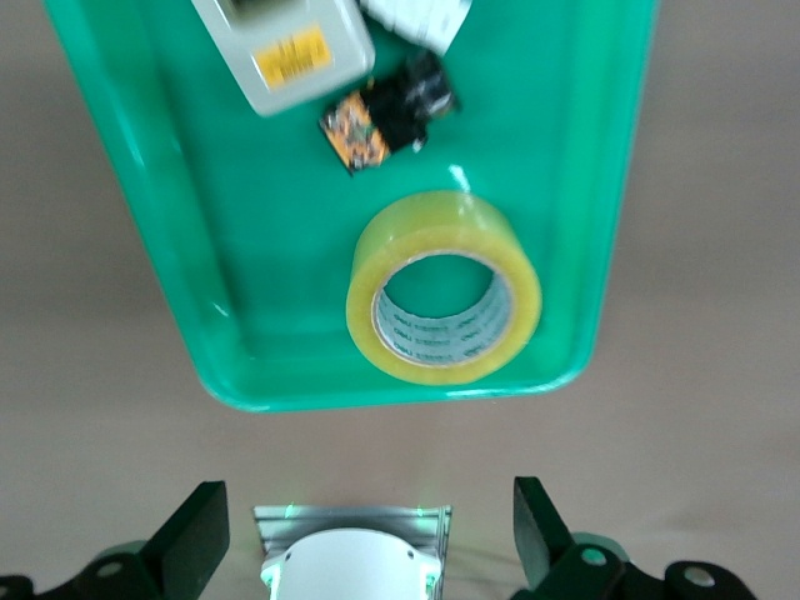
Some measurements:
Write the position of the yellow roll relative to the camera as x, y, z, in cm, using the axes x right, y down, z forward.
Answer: 2.8, 2.9, 31.0
